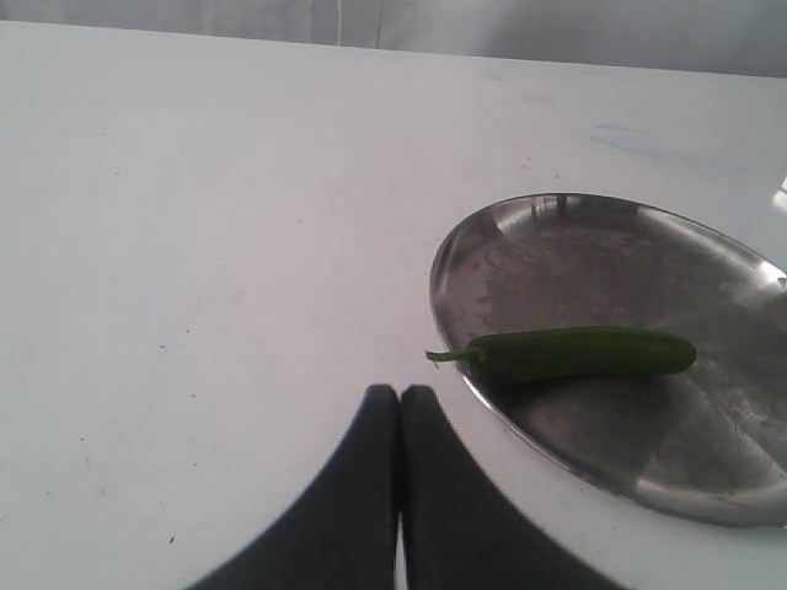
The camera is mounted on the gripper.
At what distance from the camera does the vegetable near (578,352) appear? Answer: The camera's distance to the vegetable near (578,352) comes out to 30.2 cm.
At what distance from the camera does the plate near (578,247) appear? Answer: The camera's distance to the plate near (578,247) comes out to 41.6 cm.
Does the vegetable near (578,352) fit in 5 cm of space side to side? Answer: yes
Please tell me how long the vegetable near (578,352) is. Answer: Along its longest axis, the vegetable near (578,352) measures 12.5 cm.
